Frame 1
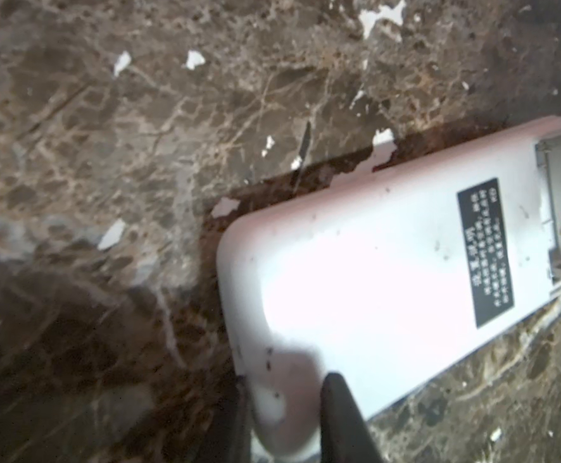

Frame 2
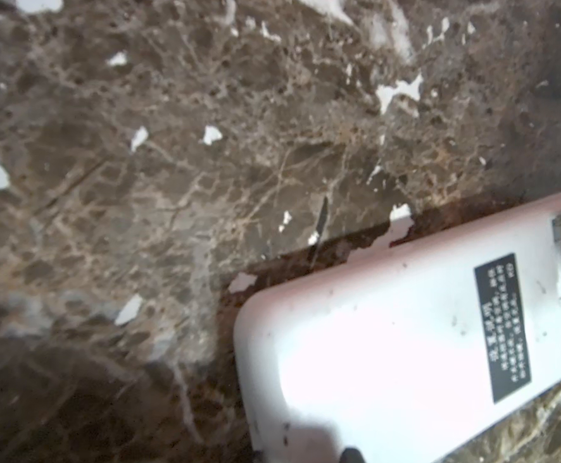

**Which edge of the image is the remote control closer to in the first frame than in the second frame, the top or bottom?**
top

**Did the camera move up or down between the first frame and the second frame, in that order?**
up

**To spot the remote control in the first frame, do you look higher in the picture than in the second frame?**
yes

